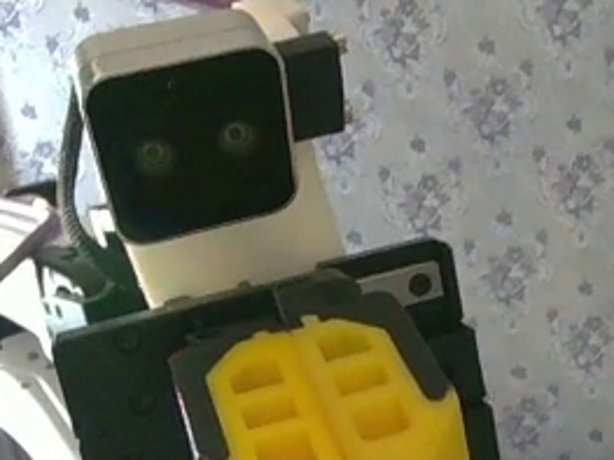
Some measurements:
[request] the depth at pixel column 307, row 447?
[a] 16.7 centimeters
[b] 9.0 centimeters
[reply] a
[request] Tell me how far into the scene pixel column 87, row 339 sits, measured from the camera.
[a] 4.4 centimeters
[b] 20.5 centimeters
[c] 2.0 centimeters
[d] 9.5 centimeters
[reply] b
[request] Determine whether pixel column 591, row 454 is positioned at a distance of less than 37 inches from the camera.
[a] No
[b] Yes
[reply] b
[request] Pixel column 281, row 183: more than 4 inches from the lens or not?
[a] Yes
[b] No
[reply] a
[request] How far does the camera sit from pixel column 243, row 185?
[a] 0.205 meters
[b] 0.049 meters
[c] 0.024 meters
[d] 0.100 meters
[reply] a
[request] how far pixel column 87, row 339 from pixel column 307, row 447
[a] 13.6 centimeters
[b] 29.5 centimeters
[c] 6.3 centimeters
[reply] c
